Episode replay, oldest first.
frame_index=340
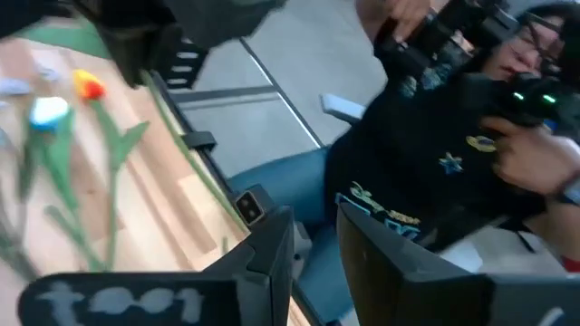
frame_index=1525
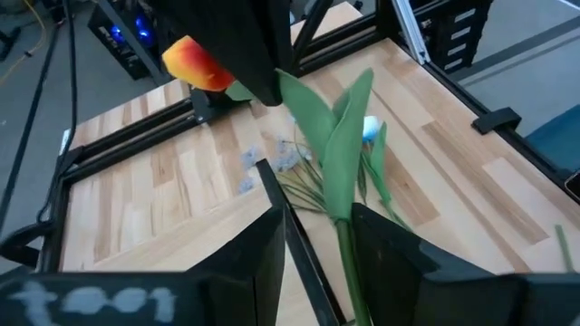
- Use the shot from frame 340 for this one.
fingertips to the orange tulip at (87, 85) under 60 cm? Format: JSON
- {"value": true}
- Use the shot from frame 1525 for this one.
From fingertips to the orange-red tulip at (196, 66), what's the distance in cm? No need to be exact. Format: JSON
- {"value_cm": 10}
